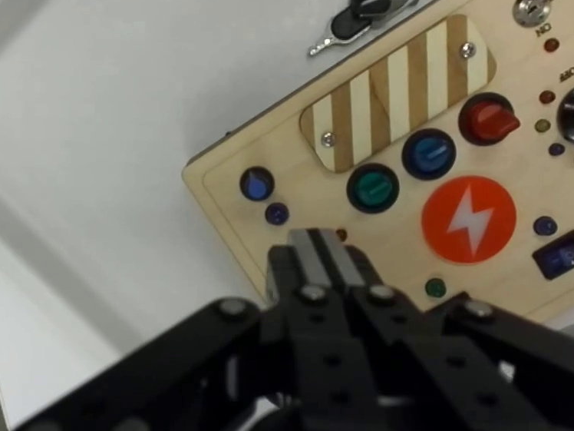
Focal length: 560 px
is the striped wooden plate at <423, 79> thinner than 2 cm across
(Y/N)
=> N
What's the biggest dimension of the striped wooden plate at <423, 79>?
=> approx. 8.1 cm
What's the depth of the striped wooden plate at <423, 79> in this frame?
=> approx. 23.6 cm
